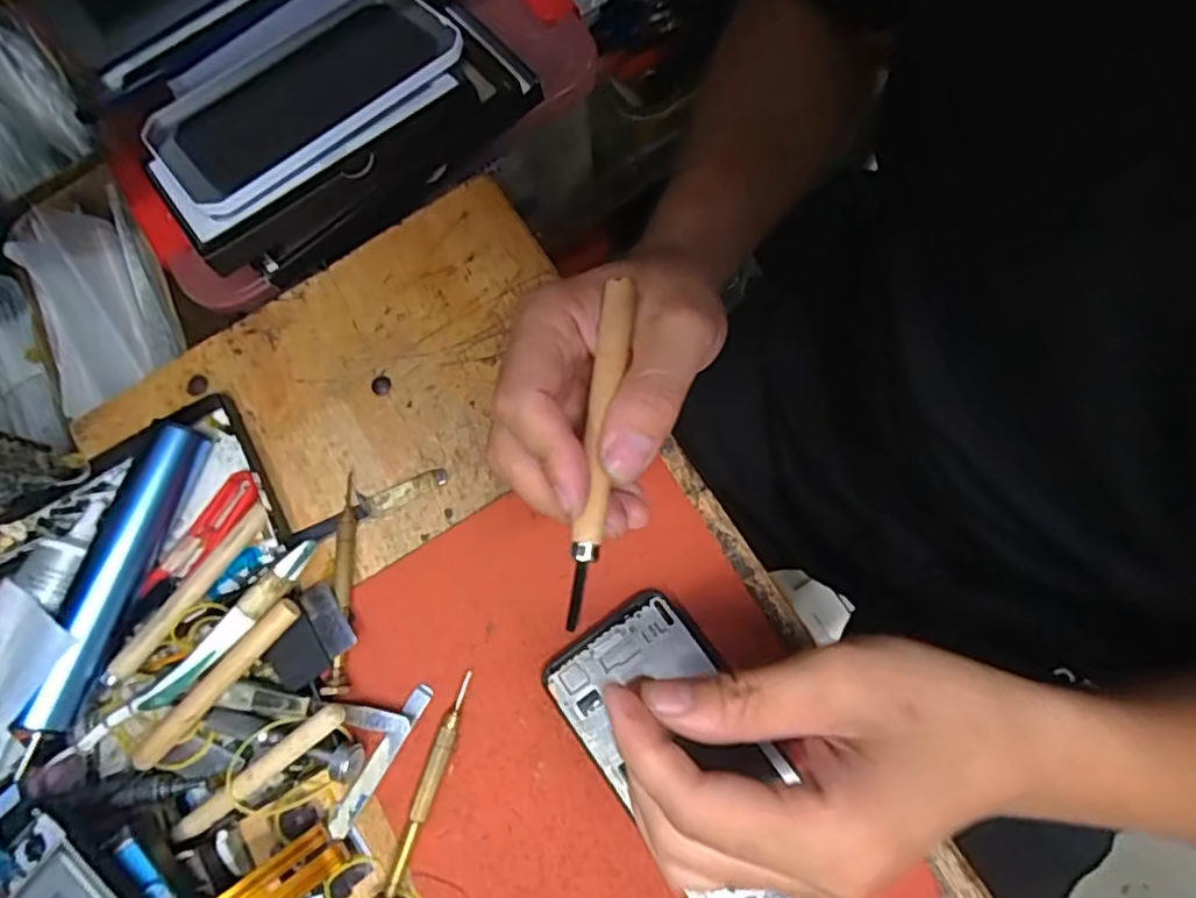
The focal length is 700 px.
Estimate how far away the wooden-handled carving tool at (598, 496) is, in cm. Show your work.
Edges: (623, 277), (571, 632)
Real size parallel to the image plane: about 12.7 cm
Size in pixels = sqrt((623 - 571)^2 + (632 - 277)^2) = 359 px
Distance from the camera = focal length * real size / size in pixels = 700 * 12.7 / 359 = 24.8 cm
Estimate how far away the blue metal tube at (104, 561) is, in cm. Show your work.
Edges: (182, 425), (33, 733)
Real size parallel to the image plane: about 17.3 cm
Size in pixels = sqrt((182 - 33)^2 + (733 - 425)^2) = 342 px
Distance from the camera = focal length * real size / size in pixels = 700 * 17.3 / 342 = 35.4 cm
